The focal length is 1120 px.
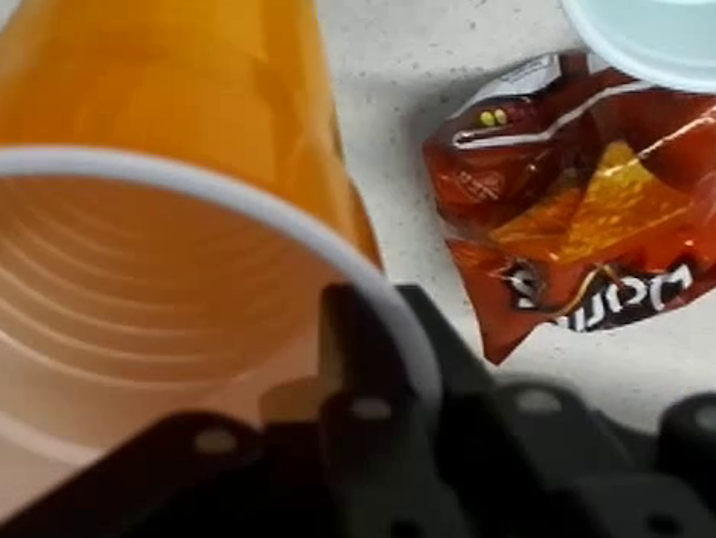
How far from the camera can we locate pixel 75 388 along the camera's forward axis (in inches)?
7.06

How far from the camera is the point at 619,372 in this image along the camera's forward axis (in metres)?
0.541

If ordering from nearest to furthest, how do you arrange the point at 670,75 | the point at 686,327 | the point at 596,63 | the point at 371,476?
the point at 371,476, the point at 670,75, the point at 596,63, the point at 686,327

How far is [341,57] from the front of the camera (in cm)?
40.5

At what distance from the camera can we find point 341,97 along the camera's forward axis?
1.370 feet

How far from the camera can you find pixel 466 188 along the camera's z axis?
0.403m

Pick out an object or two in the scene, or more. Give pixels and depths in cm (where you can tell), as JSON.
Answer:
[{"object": "red snack bag", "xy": [599, 191], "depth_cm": 38.4}, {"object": "orange cup", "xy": [171, 61]}]

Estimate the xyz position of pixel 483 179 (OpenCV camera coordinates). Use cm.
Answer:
(4.2, -3.1, 40.2)

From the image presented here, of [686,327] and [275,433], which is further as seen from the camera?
[686,327]

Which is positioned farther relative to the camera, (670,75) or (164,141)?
(670,75)

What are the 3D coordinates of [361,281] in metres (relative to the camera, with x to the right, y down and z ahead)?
(0.000, 0.002, 0.143)

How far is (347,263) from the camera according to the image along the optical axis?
0.432 ft

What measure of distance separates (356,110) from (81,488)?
1.063 feet

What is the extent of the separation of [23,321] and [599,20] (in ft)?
0.498

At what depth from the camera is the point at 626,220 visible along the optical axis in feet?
1.289

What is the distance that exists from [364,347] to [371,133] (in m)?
0.290

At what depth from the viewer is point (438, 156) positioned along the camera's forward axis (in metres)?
0.400

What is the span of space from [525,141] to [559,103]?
17mm
